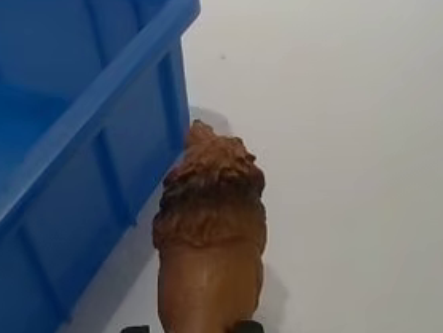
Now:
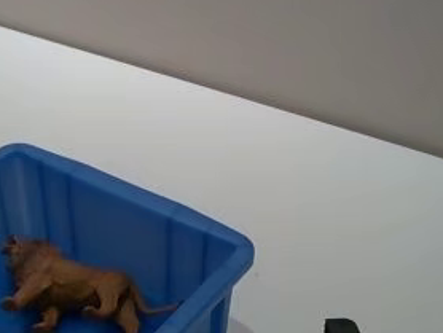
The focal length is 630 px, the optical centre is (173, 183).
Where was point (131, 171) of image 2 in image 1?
out of view
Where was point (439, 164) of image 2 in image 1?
out of view
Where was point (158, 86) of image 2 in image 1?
out of view
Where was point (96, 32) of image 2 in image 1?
out of view
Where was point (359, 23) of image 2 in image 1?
out of view
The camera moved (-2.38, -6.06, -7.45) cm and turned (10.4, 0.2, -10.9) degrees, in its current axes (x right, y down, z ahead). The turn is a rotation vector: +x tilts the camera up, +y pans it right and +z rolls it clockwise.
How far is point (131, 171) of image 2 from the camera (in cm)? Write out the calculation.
In image 1: out of view, so can't triangulate
Depth ~ 51.1 cm
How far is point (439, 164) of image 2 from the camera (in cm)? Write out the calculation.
In image 1: out of view, so can't triangulate
Depth ~ 52.2 cm
